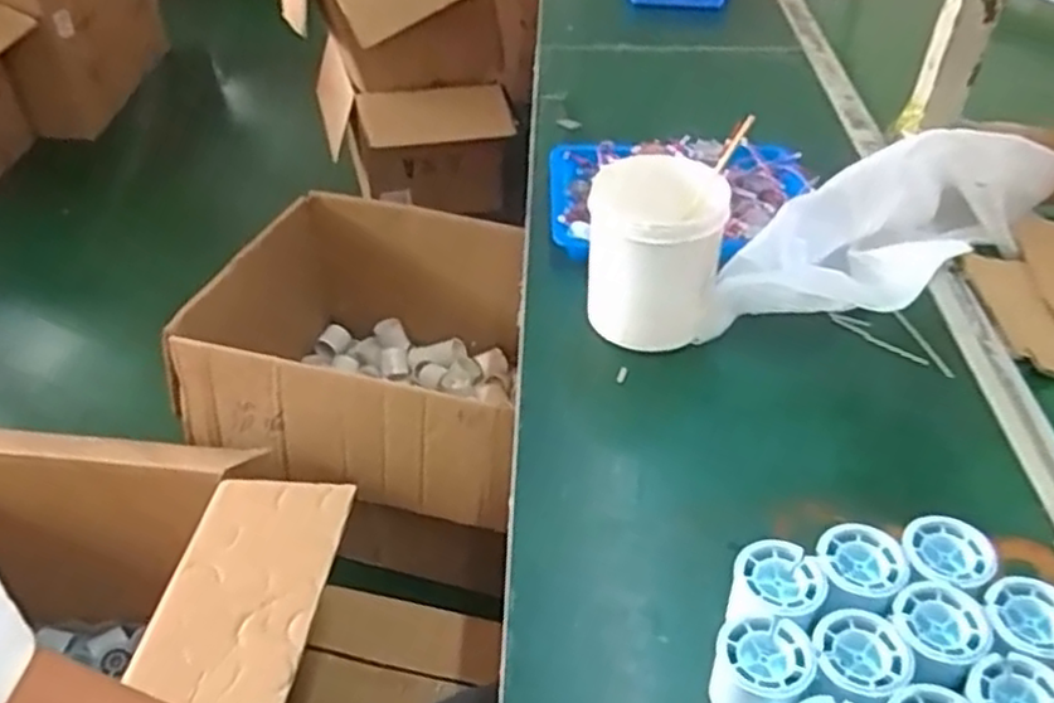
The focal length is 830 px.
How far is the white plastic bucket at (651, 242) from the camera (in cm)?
72.4
